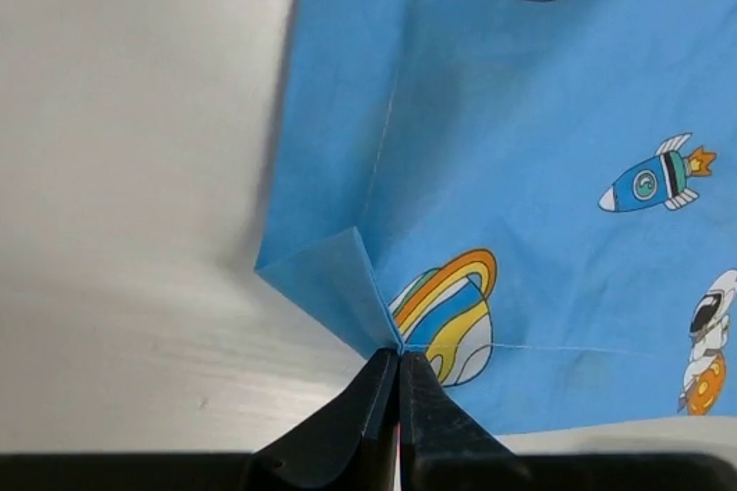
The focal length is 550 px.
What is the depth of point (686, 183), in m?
0.234
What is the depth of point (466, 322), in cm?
20.3
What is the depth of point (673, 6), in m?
0.199
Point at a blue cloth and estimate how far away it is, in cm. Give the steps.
Pixel: (587, 195)
Edges: (558, 0), (558, 427)
Size in the image = 427 − 0 = 427 px
Physical size ≈ 17.2 cm
Distance from the camera = focal length × physical size / size in the image = 550 × 17.2 / 427 = 22.2 cm
